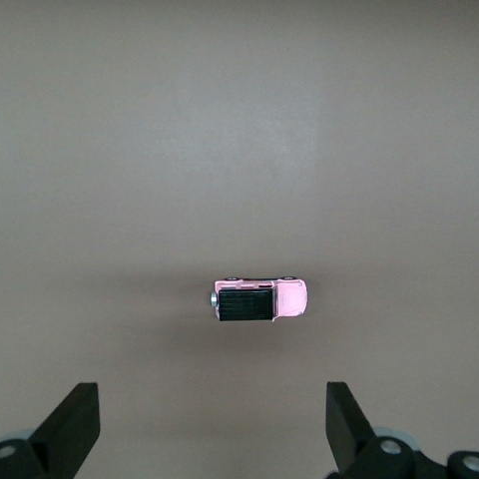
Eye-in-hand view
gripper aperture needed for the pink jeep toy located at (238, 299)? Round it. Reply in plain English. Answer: It's about 5 centimeters across.
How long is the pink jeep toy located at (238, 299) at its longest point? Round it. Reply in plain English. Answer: 13 centimeters or so.
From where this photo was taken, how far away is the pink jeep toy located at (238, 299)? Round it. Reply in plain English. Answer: Depth: 50 centimeters.
